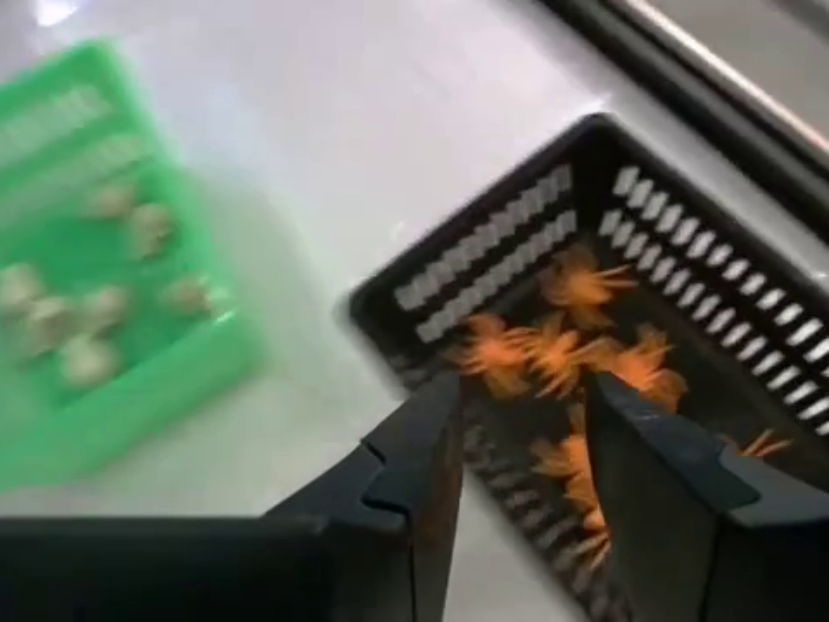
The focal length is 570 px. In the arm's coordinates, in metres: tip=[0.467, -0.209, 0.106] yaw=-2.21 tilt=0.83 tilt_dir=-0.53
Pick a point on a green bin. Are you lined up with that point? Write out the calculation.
Green bin: pixel (107, 69)
Going straight down, the gripper lands at: (547, 487)
Error right in the picture: about -0.170 m
Error up in the picture: about 0.157 m
Picture right, in the arm's axes = (cos(yaw), sin(yaw)) = (cos(-2.21), sin(-2.21)) = (-0.597, -0.803)
Picture up, in the arm's axes = (-sin(yaw), cos(yaw)) = (0.803, -0.597)
Move = error right * picture right + error up * picture up = -0.170 * (-0.597, -0.803) + 0.157 * (0.803, -0.597) = (0.228, 0.043) m
Goal = tip + move = (0.467, -0.209) + (0.228, 0.043) = (0.695, -0.166) m
Length of the move = sqrt(0.228^2 + 0.043^2) = 0.232 m
Lined up (within 0.02 m)? 0.232 >= 0.02, so no
